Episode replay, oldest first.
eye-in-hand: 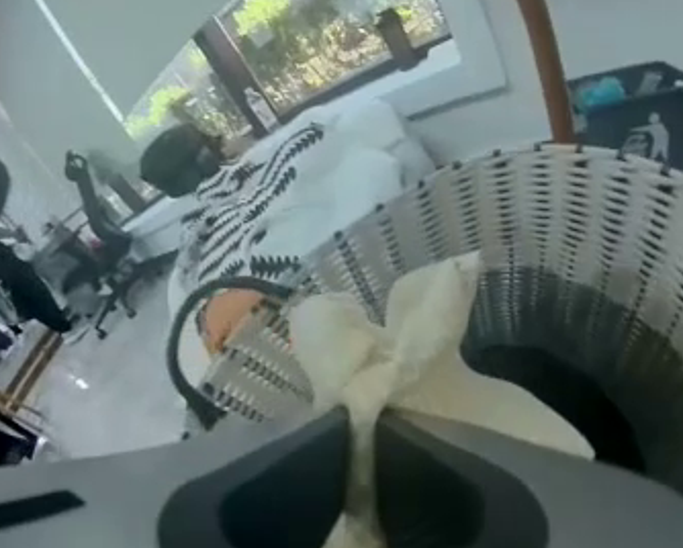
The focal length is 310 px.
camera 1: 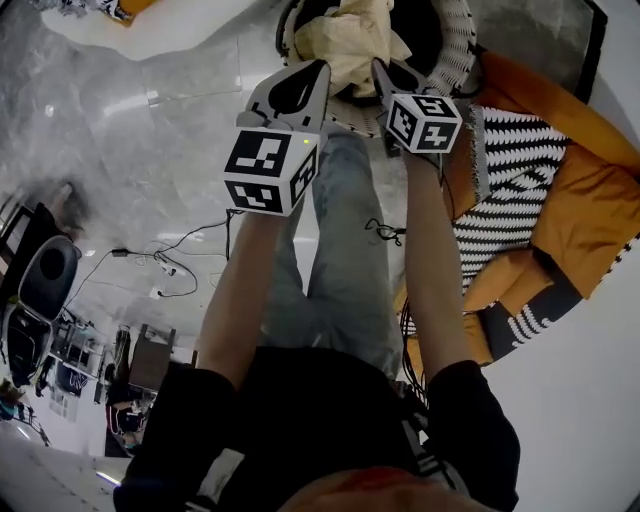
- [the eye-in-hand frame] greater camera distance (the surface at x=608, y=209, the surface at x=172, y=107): the surface at x=172, y=107
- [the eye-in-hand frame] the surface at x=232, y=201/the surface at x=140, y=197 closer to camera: the surface at x=232, y=201
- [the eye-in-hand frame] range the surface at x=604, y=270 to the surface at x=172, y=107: 1845 mm
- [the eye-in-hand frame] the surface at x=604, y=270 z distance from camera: 227 mm
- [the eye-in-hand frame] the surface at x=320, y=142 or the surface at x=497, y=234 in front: the surface at x=497, y=234
